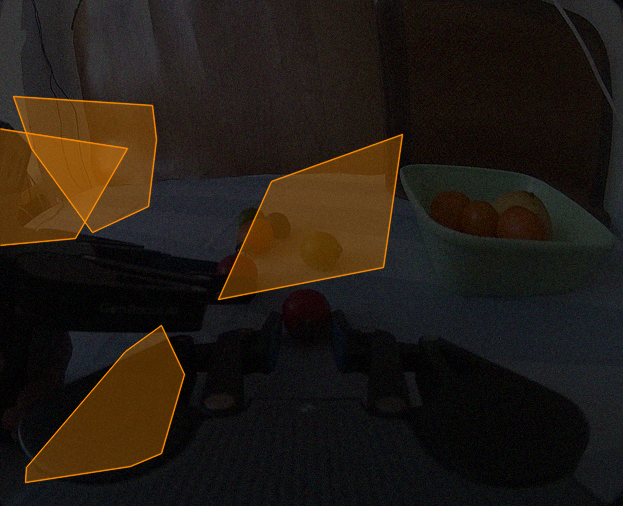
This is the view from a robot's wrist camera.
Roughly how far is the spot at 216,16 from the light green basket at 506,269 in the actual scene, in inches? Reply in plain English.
Roughly 21 inches.
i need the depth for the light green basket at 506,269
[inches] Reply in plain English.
Maybe 6 inches.
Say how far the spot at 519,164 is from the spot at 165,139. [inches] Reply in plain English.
About 26 inches apart.
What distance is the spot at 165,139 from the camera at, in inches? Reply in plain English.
21 inches from the camera.
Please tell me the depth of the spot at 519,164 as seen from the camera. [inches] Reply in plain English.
Close to 13 inches.
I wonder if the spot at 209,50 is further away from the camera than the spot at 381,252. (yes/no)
yes
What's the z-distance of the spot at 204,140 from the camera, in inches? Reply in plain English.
That's 20 inches.
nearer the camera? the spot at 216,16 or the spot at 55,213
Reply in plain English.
The spot at 216,16 is in front.
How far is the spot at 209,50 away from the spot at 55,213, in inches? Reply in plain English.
Approximately 19 inches.
